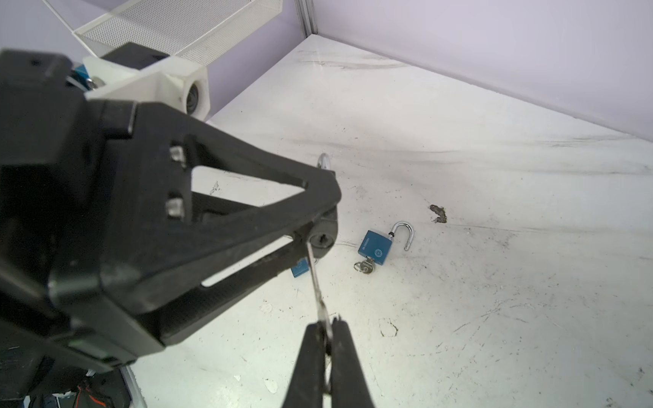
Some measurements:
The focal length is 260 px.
Find the distance between the point at [483, 80] and the camera.
A) 117 cm B) 77 cm C) 50 cm
C
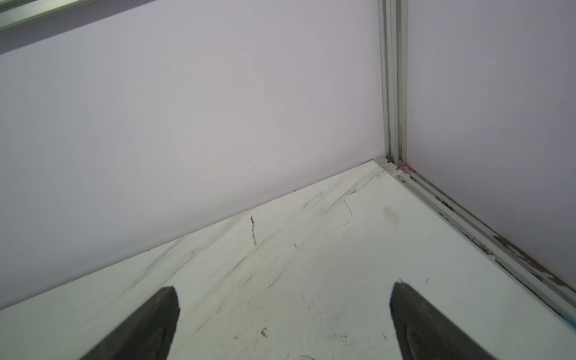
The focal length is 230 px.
Find the distance between the point at [307, 233] and the camera.
A) 18 cm B) 38 cm C) 4 cm D) 9 cm
B
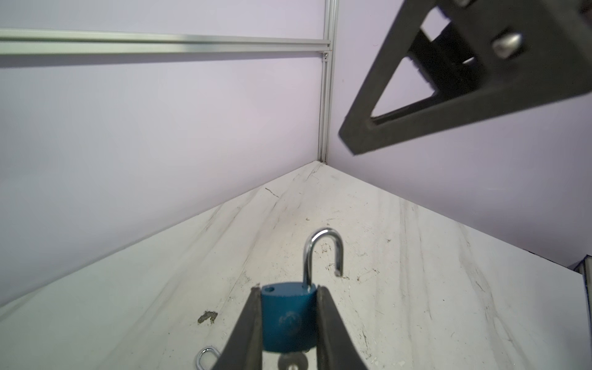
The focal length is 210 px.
Find the distance between the point at [223, 84] and the camera.
A) 330 cm B) 98 cm C) 53 cm D) 180 cm
C
